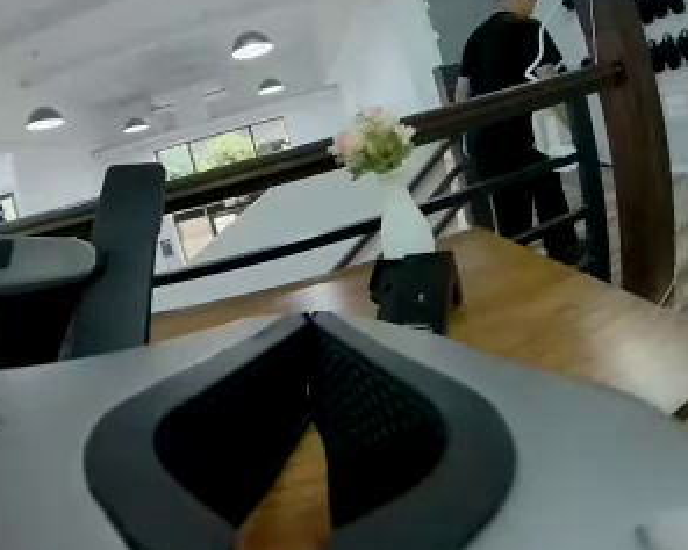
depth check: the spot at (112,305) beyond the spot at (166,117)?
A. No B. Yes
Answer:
A.
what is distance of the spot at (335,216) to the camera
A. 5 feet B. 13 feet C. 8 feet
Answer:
C.
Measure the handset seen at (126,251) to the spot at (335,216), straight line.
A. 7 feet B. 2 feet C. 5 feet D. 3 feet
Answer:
A.
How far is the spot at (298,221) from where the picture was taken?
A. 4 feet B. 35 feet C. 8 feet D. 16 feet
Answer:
C.
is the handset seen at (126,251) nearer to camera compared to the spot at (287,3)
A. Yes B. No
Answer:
A.
